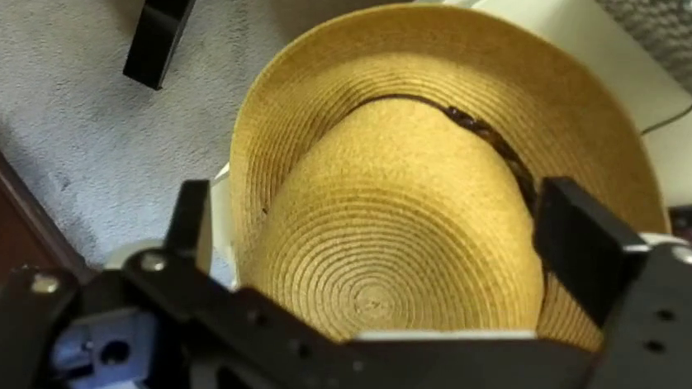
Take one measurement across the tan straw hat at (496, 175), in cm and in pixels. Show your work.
Physical size ≈ 26.4 cm
Edge pixels: (230, 166), (656, 181)
Apparent size = √((656 - 230)² + (181 - 166)²) = 426 px
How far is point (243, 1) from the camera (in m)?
1.125
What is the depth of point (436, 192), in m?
0.295
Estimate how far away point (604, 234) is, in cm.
12.8
